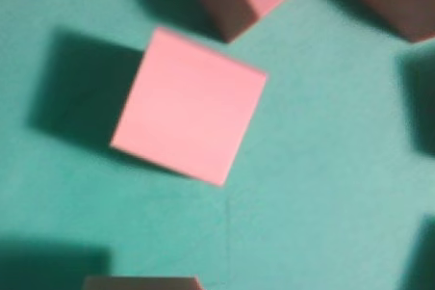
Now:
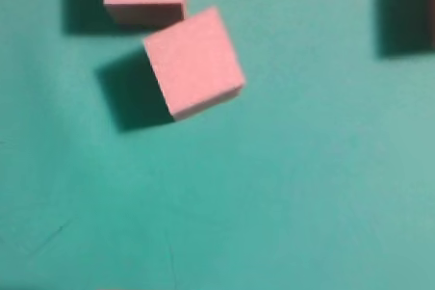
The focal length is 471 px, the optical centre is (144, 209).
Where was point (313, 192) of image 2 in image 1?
out of view
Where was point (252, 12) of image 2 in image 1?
[277, 182]
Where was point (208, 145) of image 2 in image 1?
out of view
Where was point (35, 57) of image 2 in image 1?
out of view
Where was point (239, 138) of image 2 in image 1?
out of view
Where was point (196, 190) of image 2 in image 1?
out of view
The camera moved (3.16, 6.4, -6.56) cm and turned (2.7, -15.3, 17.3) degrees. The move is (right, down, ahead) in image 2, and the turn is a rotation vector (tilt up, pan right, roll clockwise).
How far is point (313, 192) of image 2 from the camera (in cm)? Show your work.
In image 1: out of view, so can't triangulate
Depth by eye ≈ 20.4 cm
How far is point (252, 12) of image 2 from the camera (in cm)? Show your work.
In image 1: (277, 182)
Lens distortion: small
Without the rotation = (277, 182) rotated by (-2.7, 15.3, -17.3) degrees = (412, 139)
Disparity in x = 412 − 252 = 160 px
Pixels from centre = 412 − 144 = 268 px
Depth = (focal length × move right − pixels from centre × move ahead) / disparity = (471 × 3.16 − 268 × (-6.56)) / 160 = (1488.36 − (-1758.08)) / 160 = 3246.44 / 160 = 20.3 cm
